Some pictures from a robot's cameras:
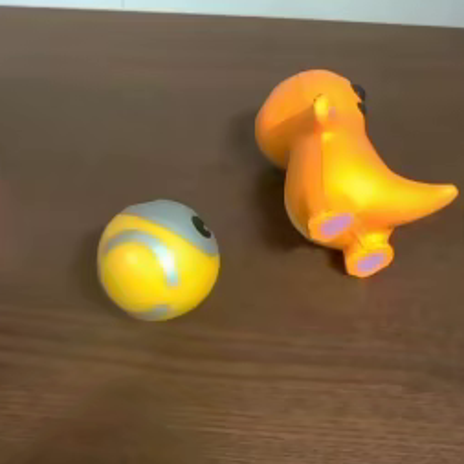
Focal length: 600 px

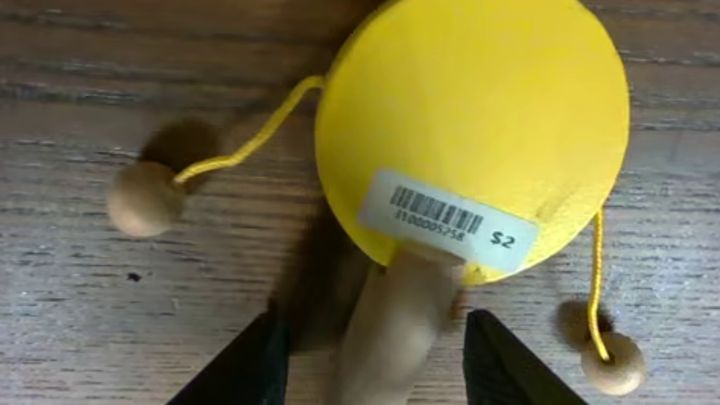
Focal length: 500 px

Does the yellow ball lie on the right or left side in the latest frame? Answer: left
